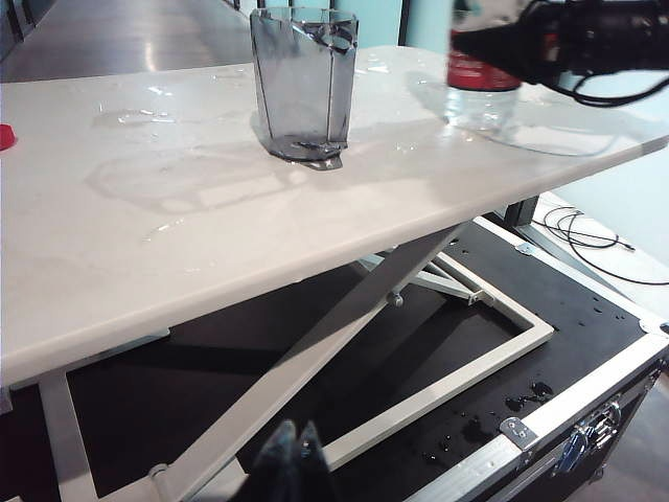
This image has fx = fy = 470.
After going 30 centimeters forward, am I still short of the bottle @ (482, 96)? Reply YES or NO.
YES
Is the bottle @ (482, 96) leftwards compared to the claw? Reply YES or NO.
NO
